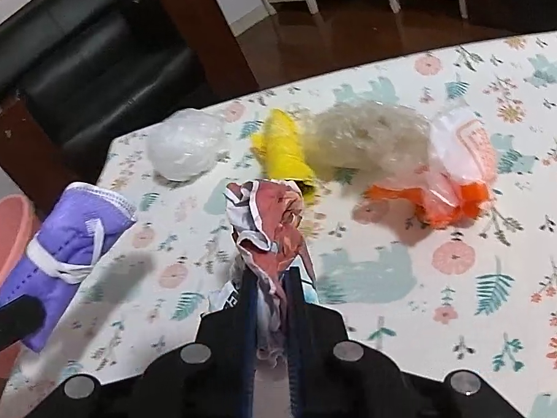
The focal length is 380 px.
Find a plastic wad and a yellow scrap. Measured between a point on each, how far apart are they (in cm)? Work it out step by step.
Plastic wad: pixel (186, 143), depth: about 29.4 cm
Yellow scrap: pixel (284, 150), depth: about 25.4 cm
Gap in the image plane: about 7.7 cm
Depth gap = 29.4 - 25.4 = 4.0 cm
Distance = sqrt(gap in the image plane^2 + depth gap^2) = sqrt(7.7^2 + 4.0^2) = 8.7 cm
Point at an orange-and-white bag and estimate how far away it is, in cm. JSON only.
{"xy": [451, 174], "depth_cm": 17.3}
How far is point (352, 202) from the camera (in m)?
0.236
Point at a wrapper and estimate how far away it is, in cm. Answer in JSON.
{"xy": [274, 227], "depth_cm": 13.0}
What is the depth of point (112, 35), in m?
1.386
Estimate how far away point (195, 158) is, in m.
0.299
